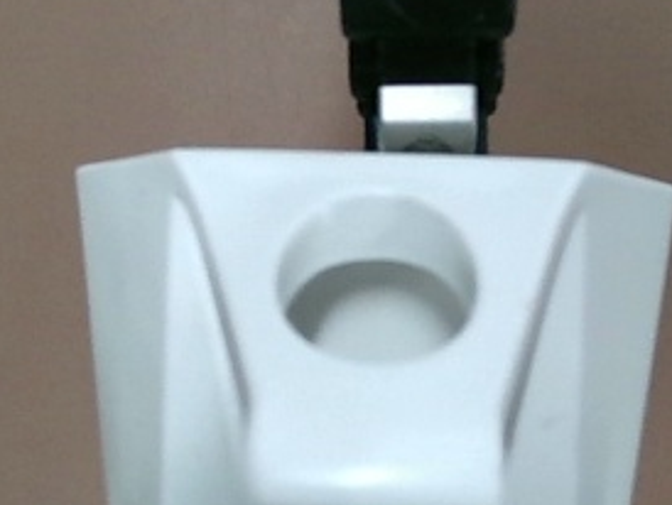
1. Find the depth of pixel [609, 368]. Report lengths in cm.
12.7
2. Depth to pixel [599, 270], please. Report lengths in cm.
12.2
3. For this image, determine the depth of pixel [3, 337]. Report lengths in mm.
604
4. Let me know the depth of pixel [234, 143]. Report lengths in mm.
614
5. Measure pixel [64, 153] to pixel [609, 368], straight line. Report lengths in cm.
53.5
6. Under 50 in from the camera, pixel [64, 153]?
Yes.
